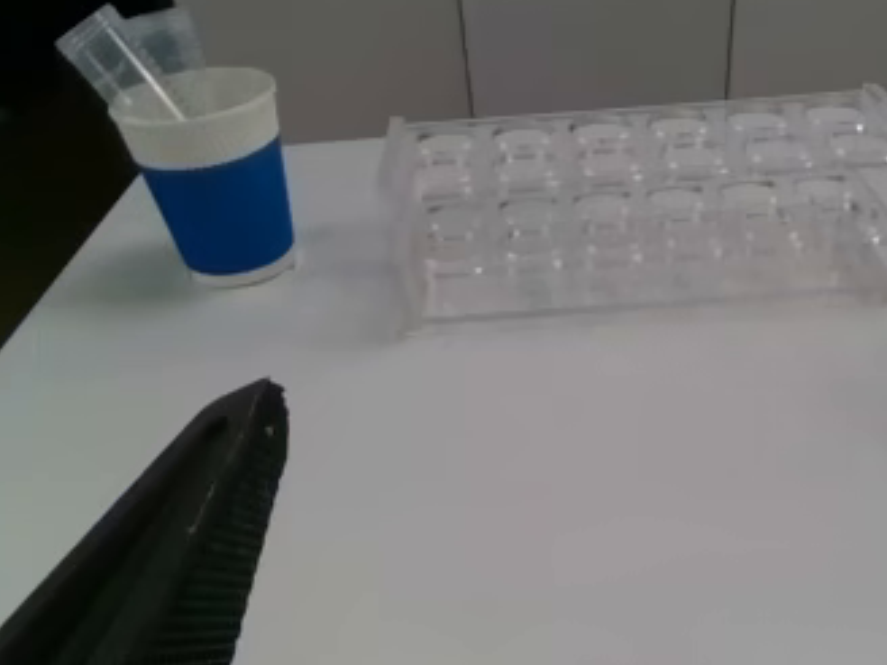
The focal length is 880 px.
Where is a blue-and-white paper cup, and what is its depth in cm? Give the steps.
Position in the image: (206, 155)
Endpoints: (189, 71), (217, 285)
Apparent span = √((217 - 189)² + (285 - 71)²) = 216 px
Actual span ≈ 10.7 cm
Distance from the camera = focal length · actual span / apparent span = 880 · 10.7 / 216 = 43.6 cm
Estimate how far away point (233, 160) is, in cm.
41.2
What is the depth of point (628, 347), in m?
0.394
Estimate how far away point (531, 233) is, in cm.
39.5
